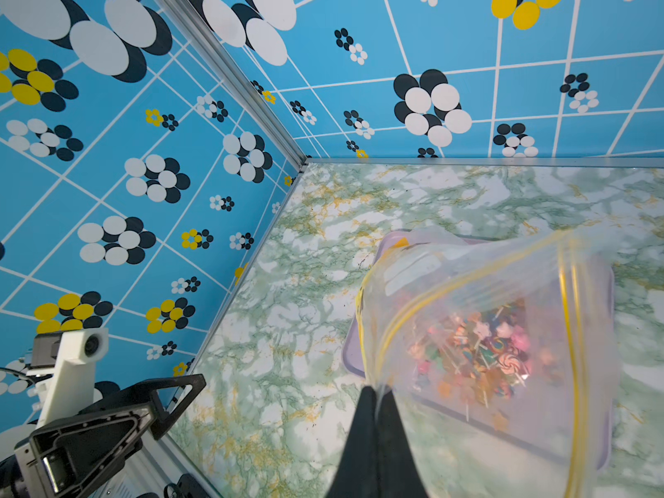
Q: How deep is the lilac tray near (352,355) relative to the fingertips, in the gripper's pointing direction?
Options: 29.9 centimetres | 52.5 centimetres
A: 29.9 centimetres
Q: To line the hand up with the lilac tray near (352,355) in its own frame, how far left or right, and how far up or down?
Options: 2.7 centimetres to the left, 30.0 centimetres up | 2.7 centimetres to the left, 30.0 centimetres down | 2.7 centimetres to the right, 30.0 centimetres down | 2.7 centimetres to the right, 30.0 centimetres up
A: 2.7 centimetres to the left, 30.0 centimetres down
